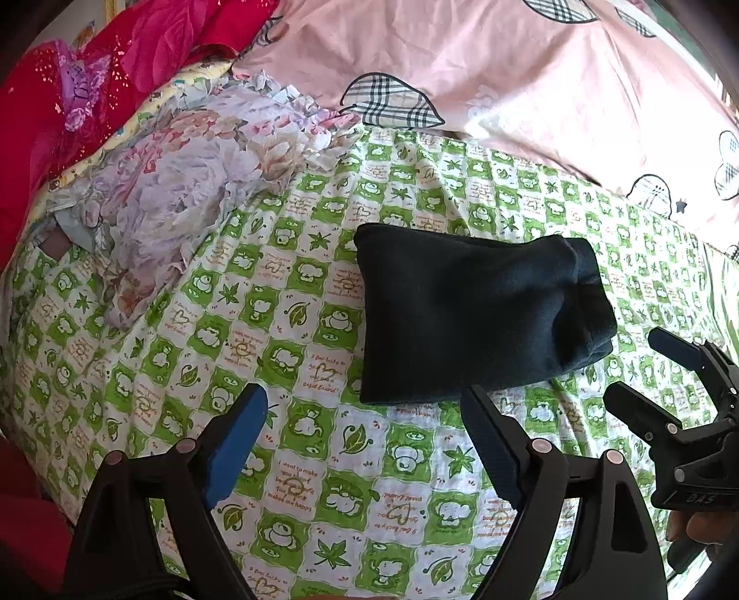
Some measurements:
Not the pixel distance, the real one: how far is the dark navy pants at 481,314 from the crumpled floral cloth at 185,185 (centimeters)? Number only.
34.0
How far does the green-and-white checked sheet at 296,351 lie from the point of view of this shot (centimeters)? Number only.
24.5
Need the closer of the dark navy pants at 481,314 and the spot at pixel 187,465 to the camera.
spot at pixel 187,465
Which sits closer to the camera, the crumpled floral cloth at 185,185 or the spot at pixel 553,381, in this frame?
spot at pixel 553,381
